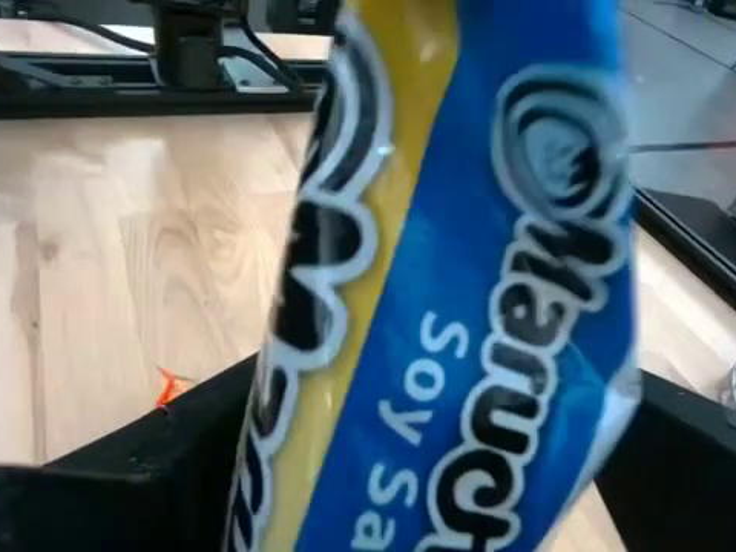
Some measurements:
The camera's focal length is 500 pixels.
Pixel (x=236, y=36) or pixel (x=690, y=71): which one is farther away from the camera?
pixel (x=690, y=71)
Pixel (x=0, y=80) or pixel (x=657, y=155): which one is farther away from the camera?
pixel (x=657, y=155)
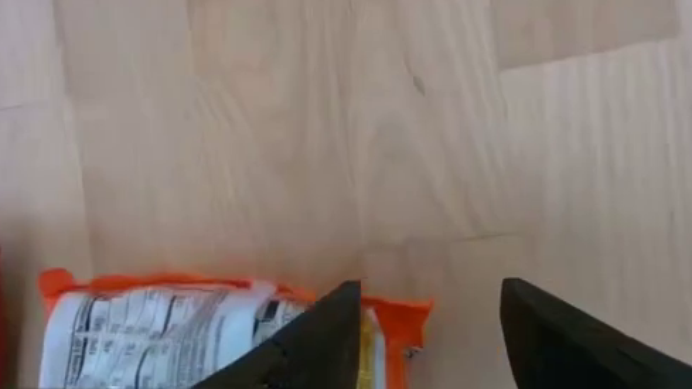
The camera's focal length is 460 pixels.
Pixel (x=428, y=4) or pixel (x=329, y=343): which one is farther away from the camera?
pixel (x=428, y=4)
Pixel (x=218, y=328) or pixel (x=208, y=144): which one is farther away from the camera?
pixel (x=208, y=144)
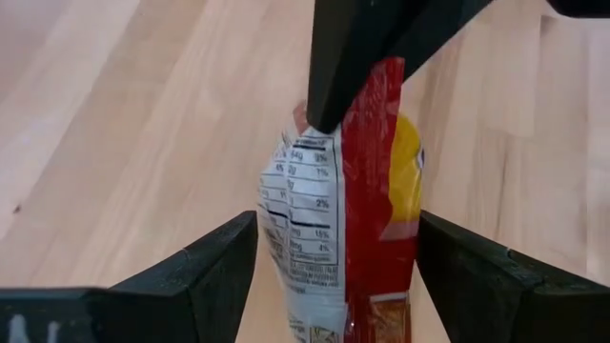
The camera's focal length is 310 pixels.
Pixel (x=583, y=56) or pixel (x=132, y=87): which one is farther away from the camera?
pixel (x=583, y=56)
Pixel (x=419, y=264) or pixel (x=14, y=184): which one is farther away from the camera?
pixel (x=14, y=184)
